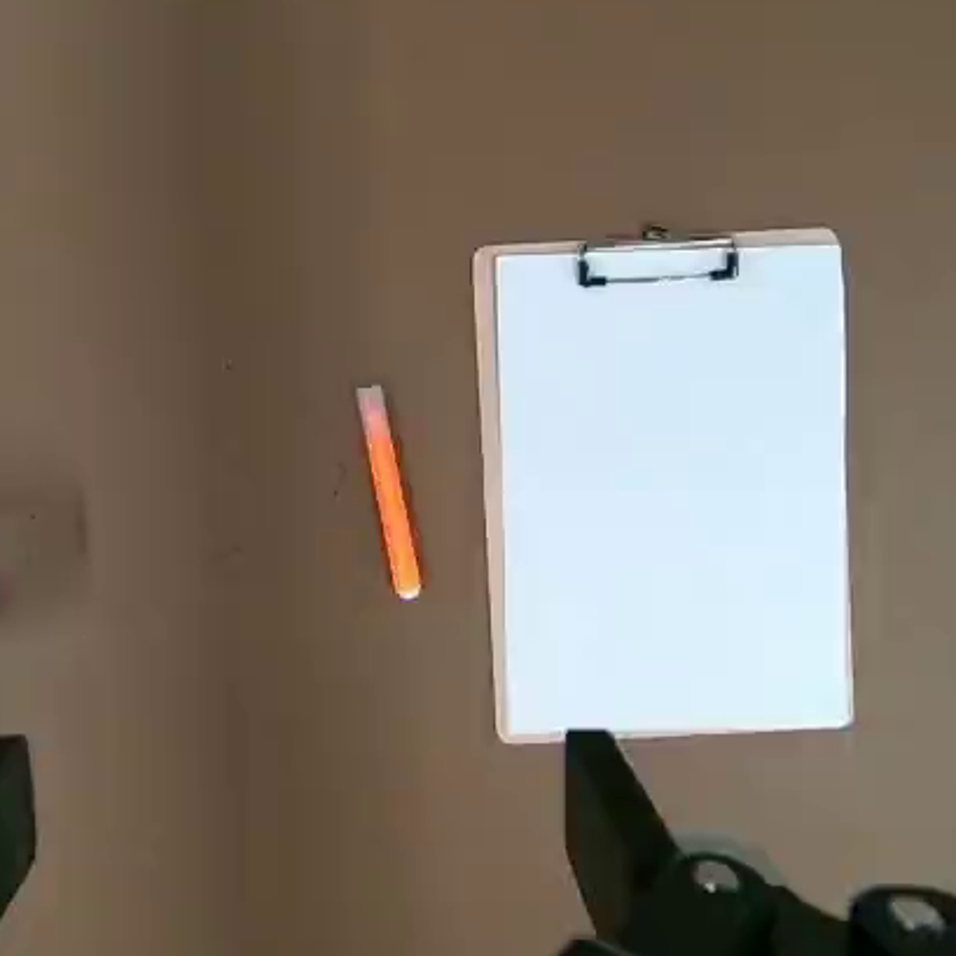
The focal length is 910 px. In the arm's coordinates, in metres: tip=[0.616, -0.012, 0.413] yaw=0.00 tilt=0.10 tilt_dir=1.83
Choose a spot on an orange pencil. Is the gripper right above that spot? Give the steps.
Orange pencil: pixel (389, 522)
Going straight down, the gripper lands at: (362, 498)
Gap right in the image ≈ 0.016 m
Gap up in the image ≈ -0.014 m
Image right, in the arm's axes = (cos(yaw), sin(yaw)) = (cos(0.00), sin(0.00)) = (1.000, 0.000)
Image up, in the arm's axes = (-sin(yaw), cos(yaw)) = (0.000, 1.000)
Move = gap right × image right + gap up × image up = 0.016 × (1.000, 0.000) + (-0.014) × (0.000, 1.000) = (0.016, -0.014) m
New position = tip + move = (0.616, -0.012) + (0.016, -0.014) = (0.632, -0.026) m
Length of the move = √(0.016² + (-0.014)²) = 0.021 m
Lined up (within 0.02 m)? 0.021 ≥ 0.02, so no
